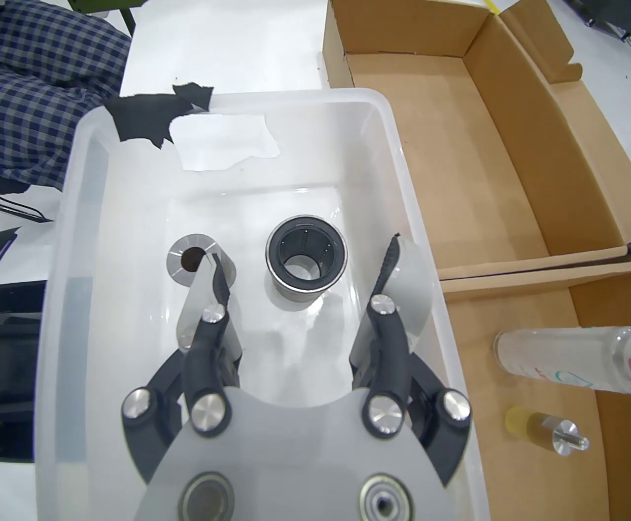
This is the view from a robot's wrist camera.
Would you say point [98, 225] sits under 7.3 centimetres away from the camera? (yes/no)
No
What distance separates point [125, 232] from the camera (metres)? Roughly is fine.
0.18 metres
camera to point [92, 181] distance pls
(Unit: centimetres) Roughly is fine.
14 centimetres
